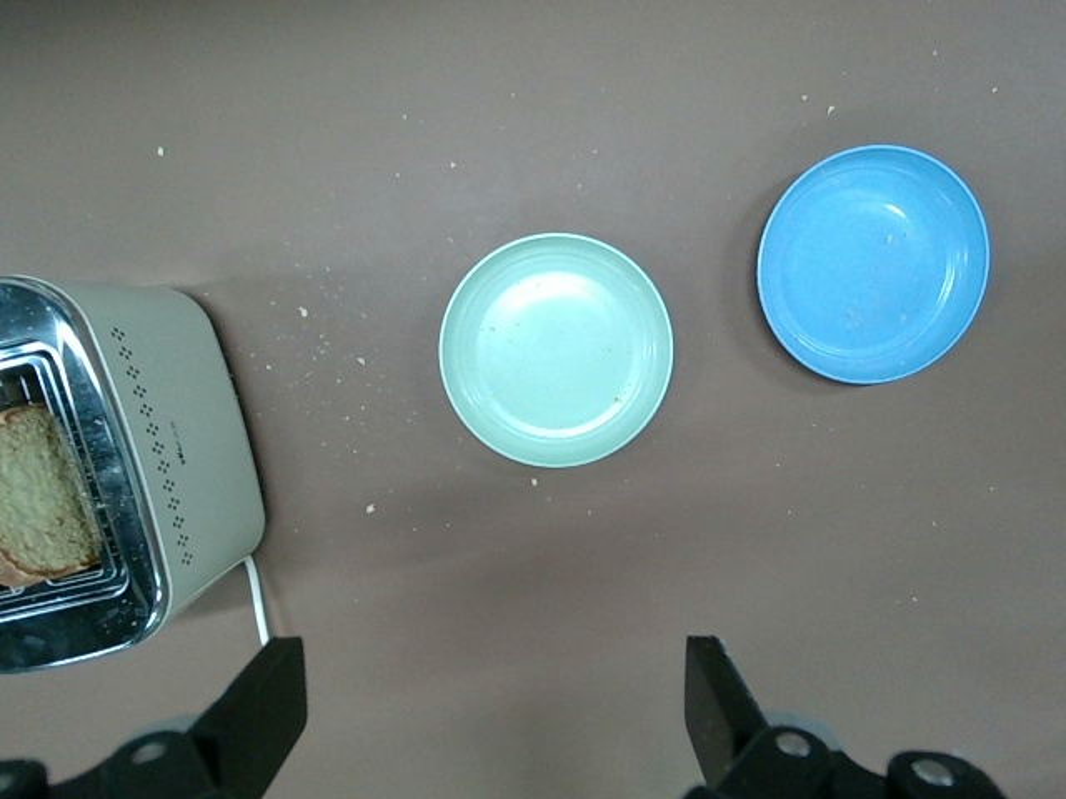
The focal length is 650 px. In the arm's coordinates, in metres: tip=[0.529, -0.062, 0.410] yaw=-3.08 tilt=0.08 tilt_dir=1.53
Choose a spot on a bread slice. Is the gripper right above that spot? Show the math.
Bread slice: pixel (50, 540)
Spot straight below the gripper: (530, 401)
Error right in the image ≈ -0.292 m
Error up in the image ≈ -0.052 m
Image right, in the arm's axes = (cos(yaw), sin(yaw)) = (cos(-3.08), sin(-3.08)) = (-0.998, -0.062)
Image up, in the arm's axes = (-sin(yaw), cos(yaw)) = (0.062, -0.998)
Move = error right · image right + error up · image up = -0.292 · (-0.998, -0.062) + (-0.052) · (0.062, -0.998) = (0.288, 0.070) m
Target = tip + move = (0.529, -0.062) + (0.288, 0.070) = (0.817, 0.008) m
Distance to move = √(0.288² + 0.070²) = 0.296 m
Lined up (within 0.02 m)? 0.296 ≥ 0.02, so no
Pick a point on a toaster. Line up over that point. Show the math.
Toaster: pixel (124, 362)
Spot straight below the gripper: (530, 401)
Error right in the image ≈ -0.262 m
Error up in the image ≈ 0.052 m
Image right, in the arm's axes = (cos(yaw), sin(yaw)) = (cos(-3.08), sin(-3.08)) = (-0.998, -0.062)
Image up, in the arm's axes = (-sin(yaw), cos(yaw)) = (0.062, -0.998)
Move = error right · image right + error up · image up = -0.262 · (-0.998, -0.062) + 0.052 · (0.062, -0.998) = (0.265, -0.036) m
Target = tip + move = (0.529, -0.062) + (0.265, -0.036) = (0.794, -0.098) m
Distance to move = √(0.265² + (-0.036)²) = 0.267 m
Lined up before the move (within 0.02 m)? 0.267 ≥ 0.02, so no
